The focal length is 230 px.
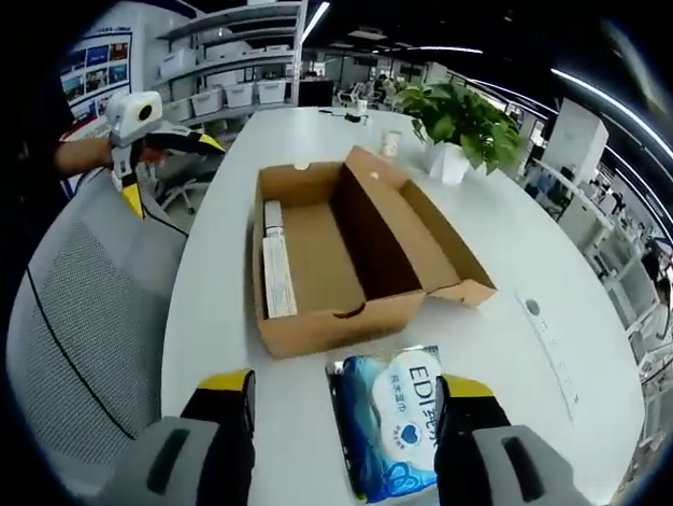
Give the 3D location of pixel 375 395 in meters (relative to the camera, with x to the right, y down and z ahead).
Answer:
(0.030, 0.109, 0.149)

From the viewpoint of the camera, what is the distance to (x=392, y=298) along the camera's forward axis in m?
0.189

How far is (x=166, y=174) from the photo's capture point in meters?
1.375

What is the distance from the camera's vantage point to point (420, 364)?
0.173 m

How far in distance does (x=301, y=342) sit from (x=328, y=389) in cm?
6.2

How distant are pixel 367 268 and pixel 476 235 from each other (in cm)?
29.2

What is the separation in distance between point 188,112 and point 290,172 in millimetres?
2208

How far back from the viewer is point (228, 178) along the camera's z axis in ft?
1.697

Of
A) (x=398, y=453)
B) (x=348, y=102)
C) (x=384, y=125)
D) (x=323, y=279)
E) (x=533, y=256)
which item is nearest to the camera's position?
(x=398, y=453)

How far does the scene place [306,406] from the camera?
193 millimetres

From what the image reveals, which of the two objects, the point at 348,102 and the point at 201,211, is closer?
the point at 201,211

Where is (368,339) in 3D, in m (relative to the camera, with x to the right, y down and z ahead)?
(0.036, 0.099, 0.244)

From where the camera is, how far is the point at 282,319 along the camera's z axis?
168 millimetres

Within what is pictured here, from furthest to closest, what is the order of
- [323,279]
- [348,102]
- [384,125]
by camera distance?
[348,102] > [384,125] > [323,279]

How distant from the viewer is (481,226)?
17.97 inches

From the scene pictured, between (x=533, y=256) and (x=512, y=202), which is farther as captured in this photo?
(x=512, y=202)

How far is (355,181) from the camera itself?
13.70 inches

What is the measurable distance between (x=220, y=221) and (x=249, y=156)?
337 mm

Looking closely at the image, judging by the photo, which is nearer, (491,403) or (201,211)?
(491,403)

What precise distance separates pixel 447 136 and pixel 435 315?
0.404 m

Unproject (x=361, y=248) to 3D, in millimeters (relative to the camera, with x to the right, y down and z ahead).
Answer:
(37, -7, 332)

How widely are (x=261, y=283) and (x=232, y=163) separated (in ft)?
1.722

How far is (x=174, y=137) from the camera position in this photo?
24.5cm
